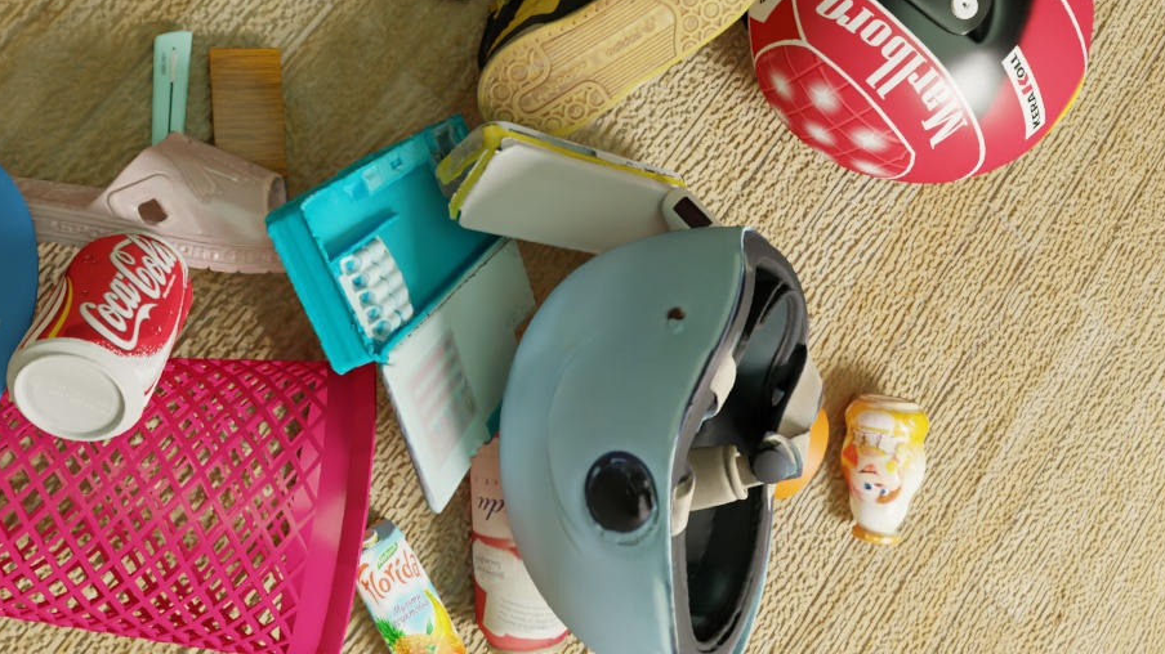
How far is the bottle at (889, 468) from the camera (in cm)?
89.9
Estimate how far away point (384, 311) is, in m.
0.677
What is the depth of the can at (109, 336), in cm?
59.0
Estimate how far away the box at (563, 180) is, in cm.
75.6
